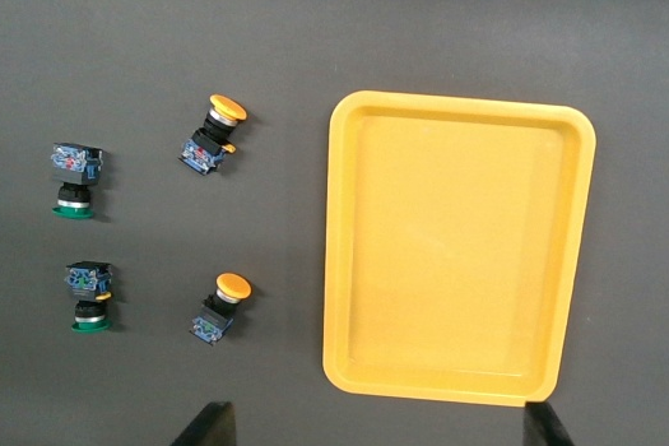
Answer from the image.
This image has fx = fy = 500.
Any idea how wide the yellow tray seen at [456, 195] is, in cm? 26.6 cm
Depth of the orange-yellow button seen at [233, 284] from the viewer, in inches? 21.7 in
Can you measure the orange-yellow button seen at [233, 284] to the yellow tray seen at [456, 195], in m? 0.267 m
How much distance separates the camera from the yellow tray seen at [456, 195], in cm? 53.2 cm
